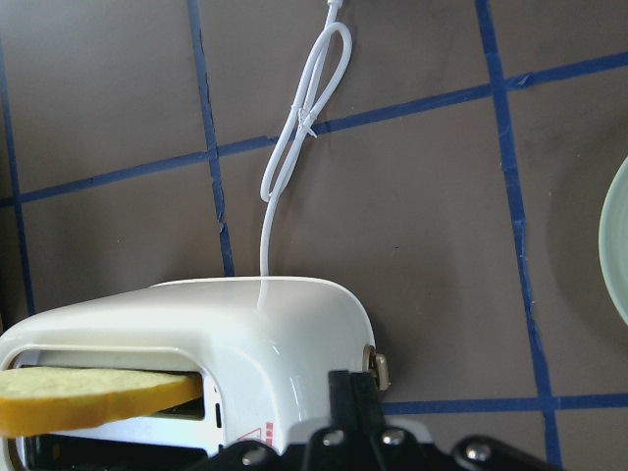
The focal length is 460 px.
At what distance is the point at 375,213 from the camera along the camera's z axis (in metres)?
0.373

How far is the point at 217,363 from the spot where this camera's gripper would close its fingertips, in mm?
95

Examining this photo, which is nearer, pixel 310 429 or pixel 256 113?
pixel 310 429

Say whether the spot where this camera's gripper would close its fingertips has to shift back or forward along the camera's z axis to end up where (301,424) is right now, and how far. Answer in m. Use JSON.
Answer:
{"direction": "forward", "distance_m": 0.065}

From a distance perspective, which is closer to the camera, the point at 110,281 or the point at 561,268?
the point at 561,268

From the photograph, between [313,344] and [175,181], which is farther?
[175,181]

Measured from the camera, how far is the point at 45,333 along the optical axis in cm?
26.4

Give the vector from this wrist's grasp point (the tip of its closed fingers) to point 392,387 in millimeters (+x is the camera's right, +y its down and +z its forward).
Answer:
(51, 66, 211)

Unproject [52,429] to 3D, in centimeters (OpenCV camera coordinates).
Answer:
(-10.4, 7.6, 17.9)

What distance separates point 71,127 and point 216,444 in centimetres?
37.3

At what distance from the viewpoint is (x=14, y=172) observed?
0.489m

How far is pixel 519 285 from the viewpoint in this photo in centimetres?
34.1

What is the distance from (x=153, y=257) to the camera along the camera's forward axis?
1.437 ft

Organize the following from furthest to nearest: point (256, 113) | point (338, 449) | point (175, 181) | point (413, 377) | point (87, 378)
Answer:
point (175, 181), point (256, 113), point (413, 377), point (87, 378), point (338, 449)

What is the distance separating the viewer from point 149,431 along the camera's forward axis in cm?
25.0

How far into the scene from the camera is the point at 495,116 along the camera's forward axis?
0.344 m

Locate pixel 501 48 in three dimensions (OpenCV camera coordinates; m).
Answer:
(0.139, -0.140, 0.342)

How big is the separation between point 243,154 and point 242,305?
183 mm

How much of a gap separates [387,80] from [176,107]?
19.7 cm

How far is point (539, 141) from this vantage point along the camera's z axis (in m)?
0.335

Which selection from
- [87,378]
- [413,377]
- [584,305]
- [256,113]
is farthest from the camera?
[256,113]

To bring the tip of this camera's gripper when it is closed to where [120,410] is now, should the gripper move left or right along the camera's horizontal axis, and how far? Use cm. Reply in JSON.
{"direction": "left", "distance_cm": 9.8}

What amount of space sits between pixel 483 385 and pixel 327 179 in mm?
204

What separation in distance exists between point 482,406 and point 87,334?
283 millimetres

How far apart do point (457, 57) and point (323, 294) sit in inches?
8.23

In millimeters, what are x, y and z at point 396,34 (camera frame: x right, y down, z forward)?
(65, -161, 365)

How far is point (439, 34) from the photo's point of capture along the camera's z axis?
1.166 feet
